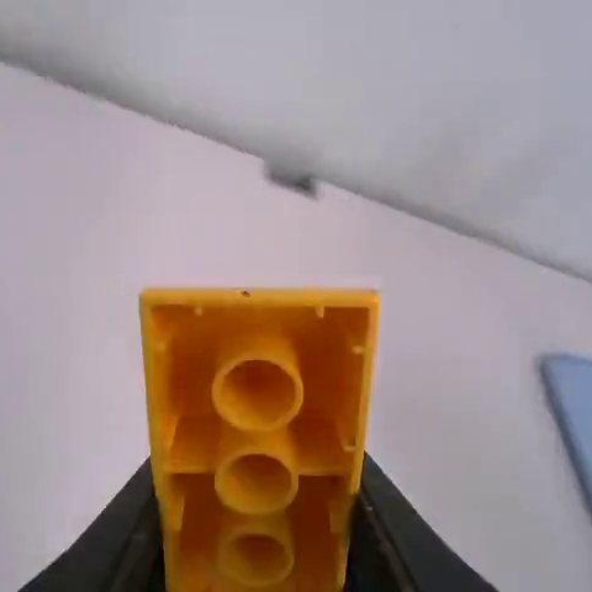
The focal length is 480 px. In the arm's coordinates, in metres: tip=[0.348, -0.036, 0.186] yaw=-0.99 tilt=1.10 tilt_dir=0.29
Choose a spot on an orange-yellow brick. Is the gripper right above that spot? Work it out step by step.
Orange-yellow brick: at (263, 450)
Where the gripper would land: (257, 475)
Error right in the picture ≈ -0.011 m
Error up in the picture ≈ -0.002 m
Picture right, in the arm's axes = (cos(yaw), sin(yaw)) = (cos(-0.99), sin(-0.99)) = (0.549, -0.836)
Picture up, in the arm's axes = (-sin(yaw), cos(yaw)) = (0.836, 0.549)
Move = error right * picture right + error up * picture up = -0.011 * (0.549, -0.836) + (-0.002) * (0.836, 0.549) = (-0.008, 0.008) m
Target = tip + move = (0.348, -0.036) + (-0.008, 0.008) = (0.340, -0.028) m
Length of the move = sqrt((-0.008)^2 + 0.008^2) = 0.011 m
Lined up (within 0.02 m)? 0.011 < 0.02, so yes
